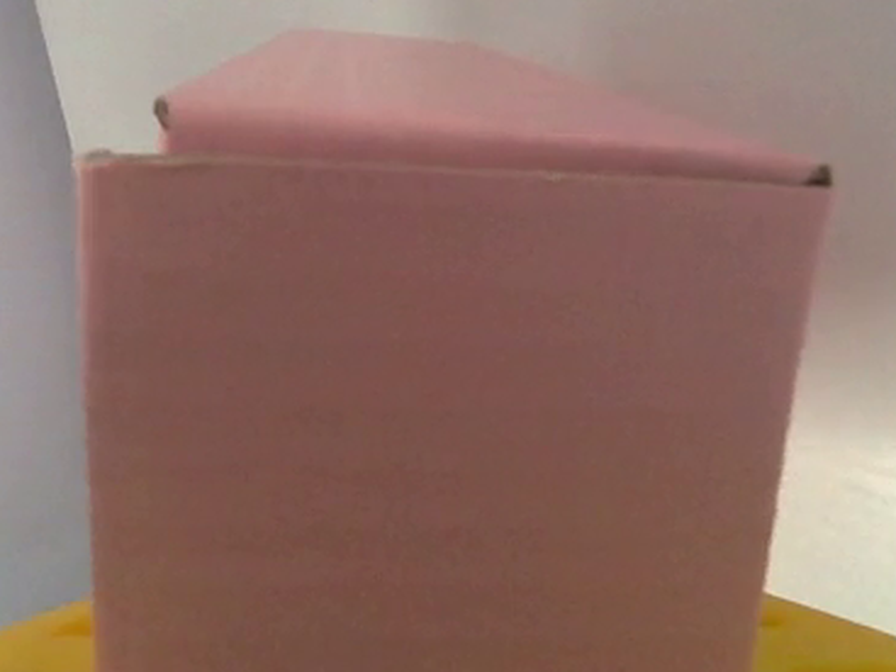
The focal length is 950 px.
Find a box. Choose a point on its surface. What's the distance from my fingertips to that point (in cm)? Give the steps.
Where the fingertips would meet: at (397, 610), depth ≈ 9.4 cm
Box: at (444, 420), depth ≈ 5.5 cm
Ahead = object depth − fingertip depth = 5.5 − 9.4 = -3.9 cm
Right of the fingertips ≈ 0.2 cm
Down from the fingertips ≈ -2.6 cm
Total distance = √(ahead² + right² + down²) = √((-3.9)² + 0.2² + (-2.6)²) = 4.7 cm
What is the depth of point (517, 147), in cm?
5.2
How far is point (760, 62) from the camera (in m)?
0.15
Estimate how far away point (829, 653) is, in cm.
7.2
